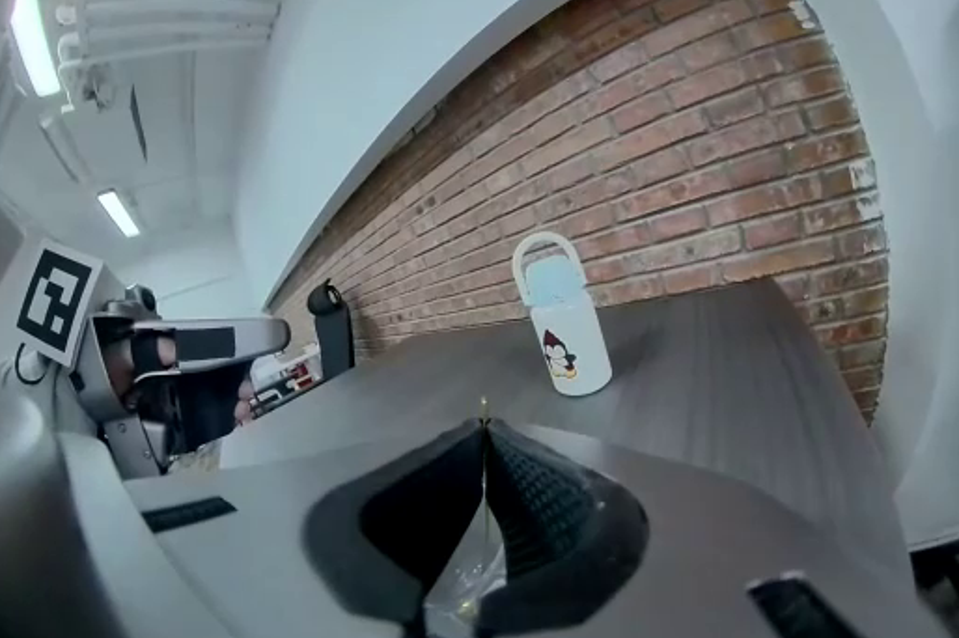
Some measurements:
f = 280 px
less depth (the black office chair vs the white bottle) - the white bottle
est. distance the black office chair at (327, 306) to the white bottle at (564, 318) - 54.9 in
